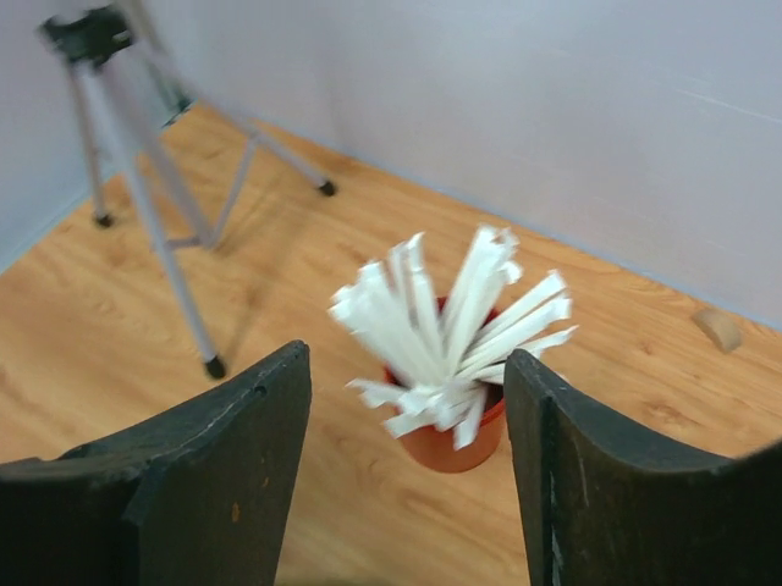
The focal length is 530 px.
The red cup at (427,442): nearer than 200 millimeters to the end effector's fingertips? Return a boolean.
False
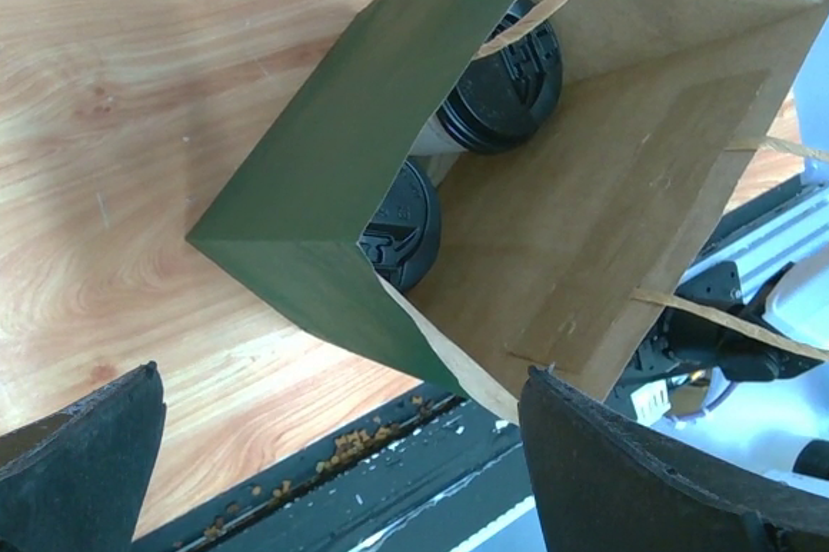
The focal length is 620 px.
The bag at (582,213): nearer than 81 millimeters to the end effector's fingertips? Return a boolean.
False
